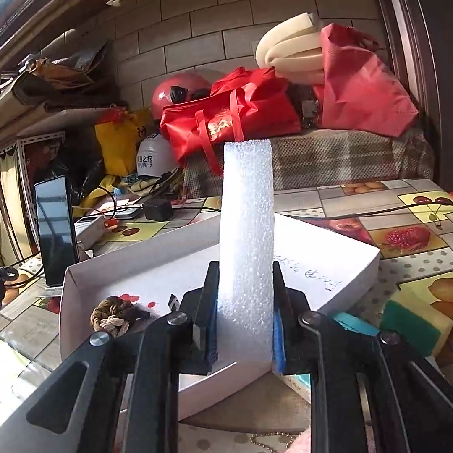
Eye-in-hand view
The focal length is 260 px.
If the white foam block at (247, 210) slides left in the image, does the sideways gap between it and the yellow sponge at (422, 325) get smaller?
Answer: no
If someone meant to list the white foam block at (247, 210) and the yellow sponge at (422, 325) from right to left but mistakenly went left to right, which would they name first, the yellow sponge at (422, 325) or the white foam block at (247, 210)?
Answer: the white foam block
